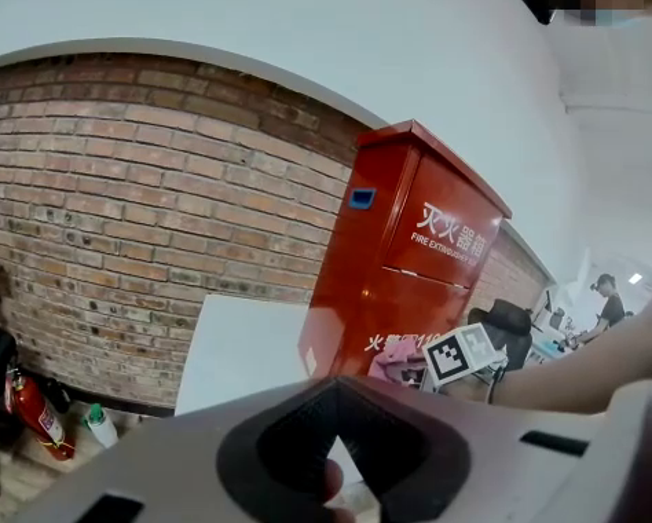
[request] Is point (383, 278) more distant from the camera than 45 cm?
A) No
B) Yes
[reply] A) No
